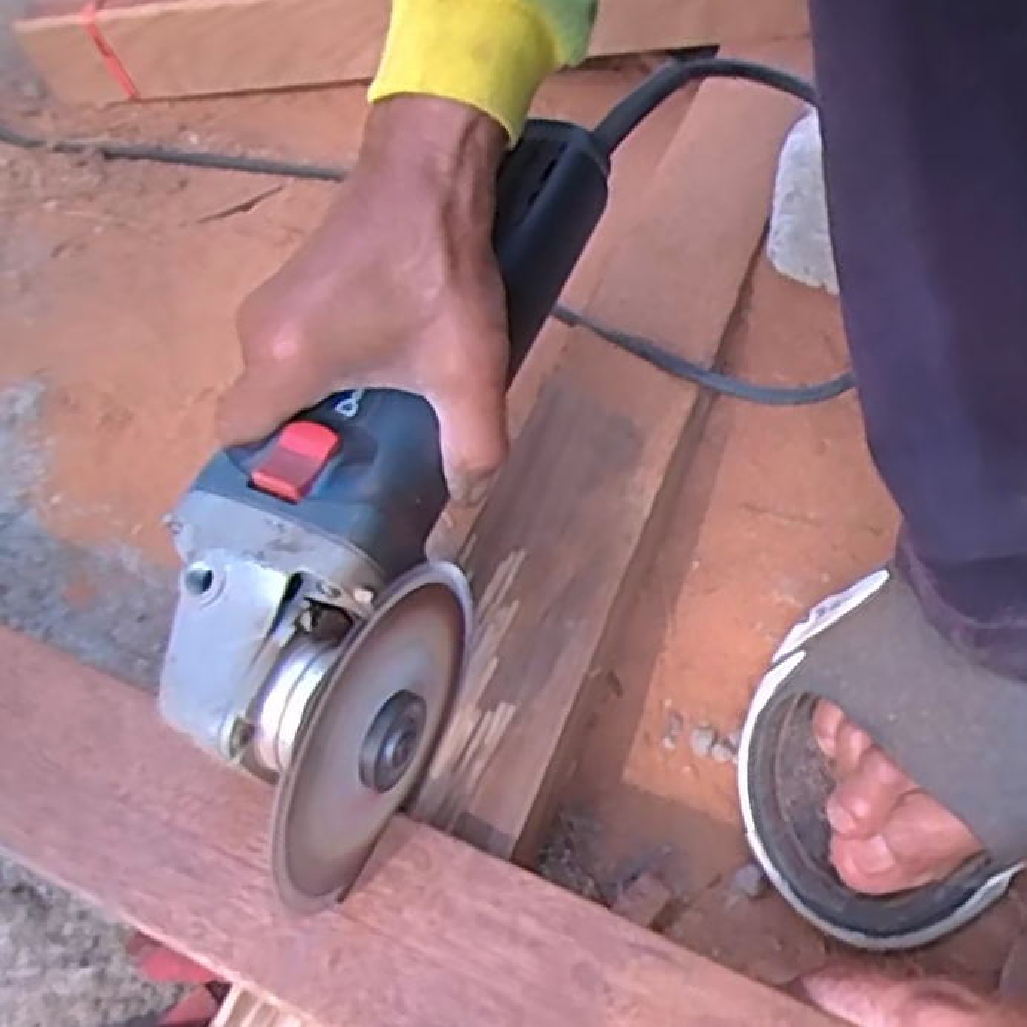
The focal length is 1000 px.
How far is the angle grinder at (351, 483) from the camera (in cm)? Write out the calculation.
Edge pixels: (538, 119), (297, 910)
Actual span ≈ 28.5 cm
Apparent span = √((538 - 297)² + (910 - 119)²) = 827 px
Distance = focal length · actual span / apparent span = 1000 · 28.5 / 827 = 34.5 cm
